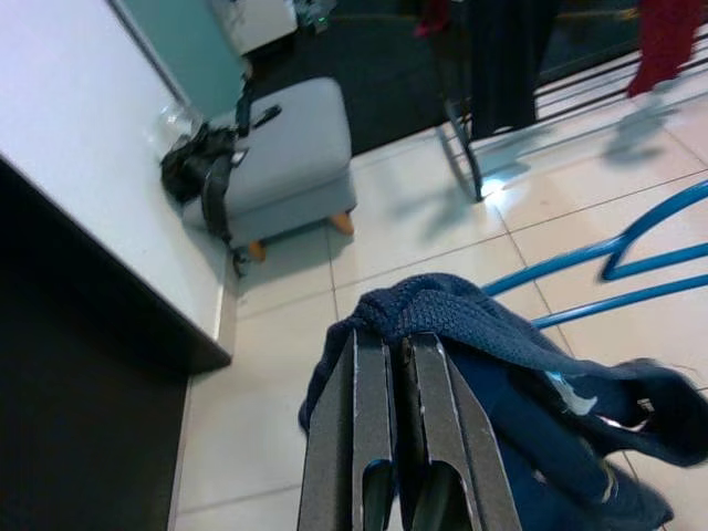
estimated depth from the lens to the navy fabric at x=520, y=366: 12 cm
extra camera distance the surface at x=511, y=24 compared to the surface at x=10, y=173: 28 cm
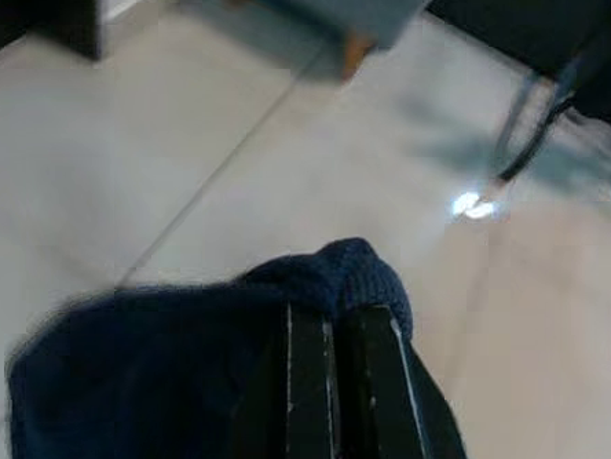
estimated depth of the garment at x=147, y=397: 13 cm
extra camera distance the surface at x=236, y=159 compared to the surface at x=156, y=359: 87 cm
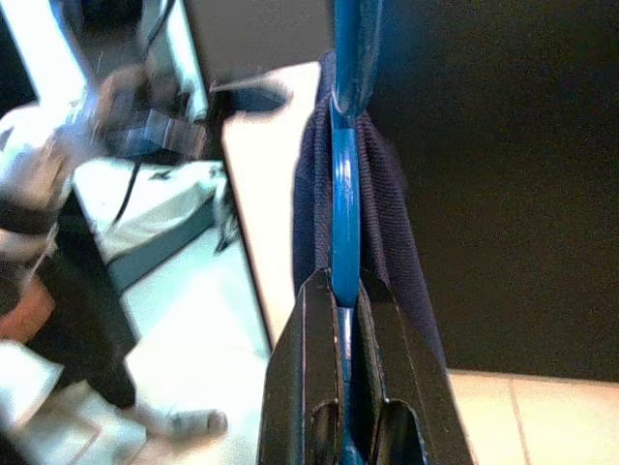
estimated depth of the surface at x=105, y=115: 24 cm
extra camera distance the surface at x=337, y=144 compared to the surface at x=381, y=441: 3 cm
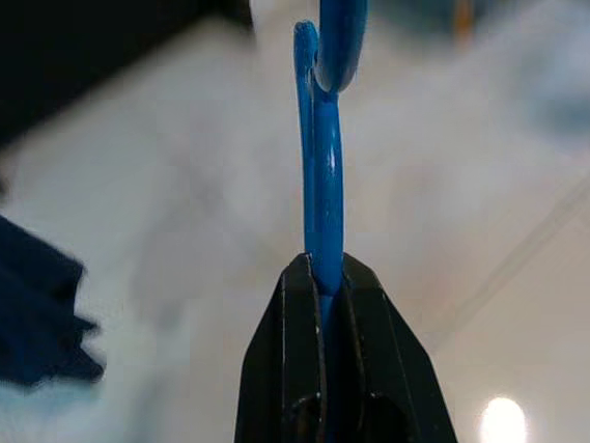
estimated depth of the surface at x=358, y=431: 7 cm
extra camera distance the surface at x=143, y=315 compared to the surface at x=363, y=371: 74 cm
